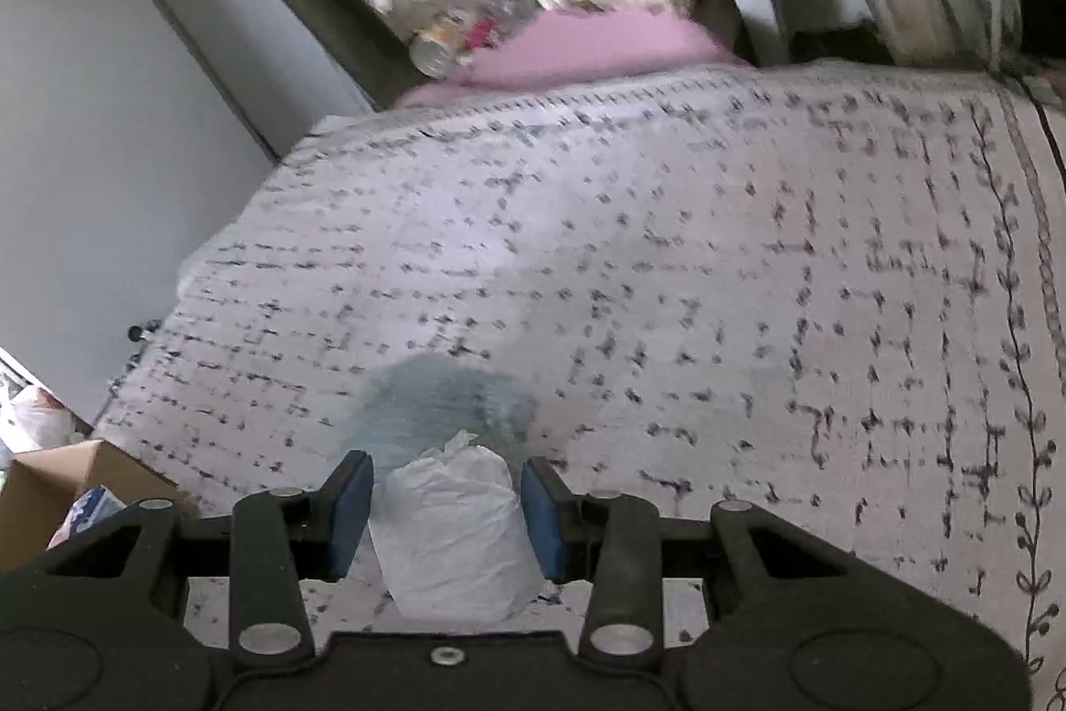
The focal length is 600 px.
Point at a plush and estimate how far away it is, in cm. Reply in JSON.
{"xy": [439, 404], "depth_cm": 25.1}
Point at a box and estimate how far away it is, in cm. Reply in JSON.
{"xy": [54, 492], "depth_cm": 40.0}
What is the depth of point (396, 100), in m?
0.72
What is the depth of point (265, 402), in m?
0.42
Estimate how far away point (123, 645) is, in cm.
5.0
